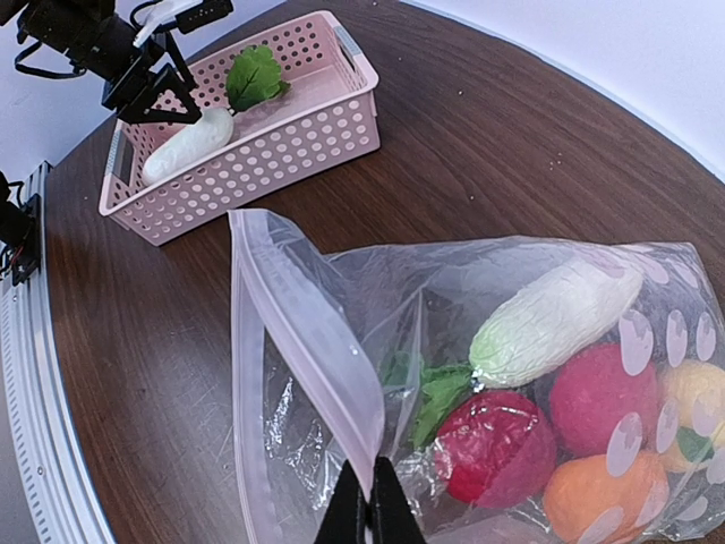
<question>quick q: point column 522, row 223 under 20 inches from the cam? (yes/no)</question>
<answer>Yes</answer>
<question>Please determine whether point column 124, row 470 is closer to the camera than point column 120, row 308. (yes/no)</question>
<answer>Yes</answer>
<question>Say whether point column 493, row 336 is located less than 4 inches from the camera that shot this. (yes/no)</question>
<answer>No</answer>
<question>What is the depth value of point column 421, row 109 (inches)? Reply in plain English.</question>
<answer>The scene depth at point column 421, row 109 is 15.6 inches.</answer>
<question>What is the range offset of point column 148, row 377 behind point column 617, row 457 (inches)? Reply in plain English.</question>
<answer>Relative to the camera, point column 148, row 377 is deeper than point column 617, row 457 by 5.4 inches.</answer>
